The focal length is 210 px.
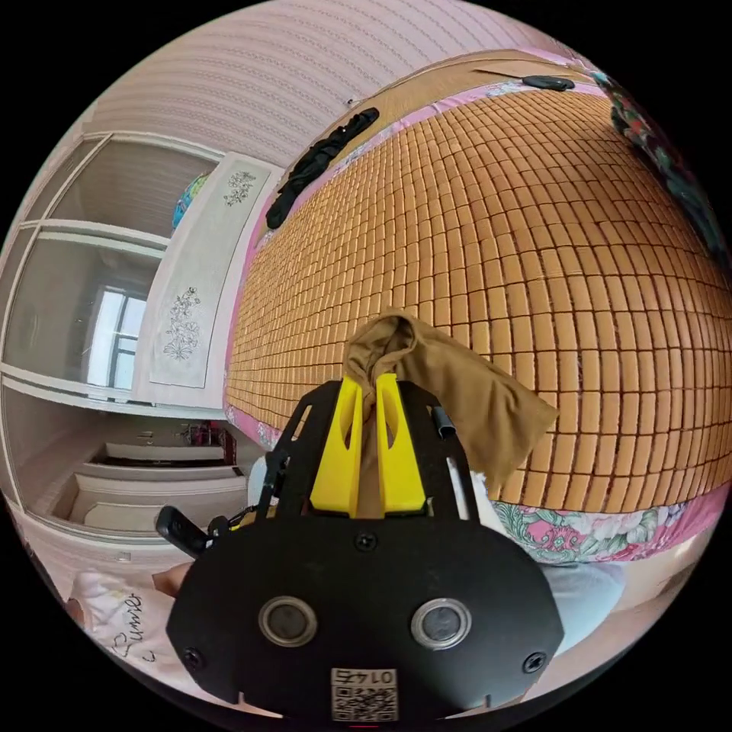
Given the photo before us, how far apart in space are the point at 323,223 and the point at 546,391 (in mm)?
642

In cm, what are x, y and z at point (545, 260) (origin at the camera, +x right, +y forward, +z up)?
(20.4, 17.1, 12.8)

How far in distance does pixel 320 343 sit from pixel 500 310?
32.3 cm

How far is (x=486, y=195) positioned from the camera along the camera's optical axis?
221mm

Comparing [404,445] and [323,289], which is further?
[323,289]

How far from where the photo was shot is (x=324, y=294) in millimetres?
447

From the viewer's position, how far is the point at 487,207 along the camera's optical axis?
22.2cm

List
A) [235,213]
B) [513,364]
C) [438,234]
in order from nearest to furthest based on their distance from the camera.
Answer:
1. [513,364]
2. [438,234]
3. [235,213]

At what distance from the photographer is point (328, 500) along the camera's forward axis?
5.8cm

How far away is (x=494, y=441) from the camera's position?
180mm

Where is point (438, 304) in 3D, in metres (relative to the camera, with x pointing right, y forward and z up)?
(0.094, 0.264, 0.090)

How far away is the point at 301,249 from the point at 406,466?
2.223 ft

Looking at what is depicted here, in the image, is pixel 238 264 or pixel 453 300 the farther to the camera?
pixel 238 264

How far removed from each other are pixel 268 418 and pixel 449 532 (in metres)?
0.593

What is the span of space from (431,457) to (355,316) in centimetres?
32.3

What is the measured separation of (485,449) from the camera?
18.4 centimetres

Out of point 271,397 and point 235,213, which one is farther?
point 235,213

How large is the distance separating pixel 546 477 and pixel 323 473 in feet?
0.736

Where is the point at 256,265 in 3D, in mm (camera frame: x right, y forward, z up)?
(-566, 935, 551)

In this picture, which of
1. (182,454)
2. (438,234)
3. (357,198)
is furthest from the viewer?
(182,454)

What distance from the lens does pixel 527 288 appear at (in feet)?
0.613

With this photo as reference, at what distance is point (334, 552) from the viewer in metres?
0.041

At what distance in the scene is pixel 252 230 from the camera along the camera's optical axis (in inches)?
43.96
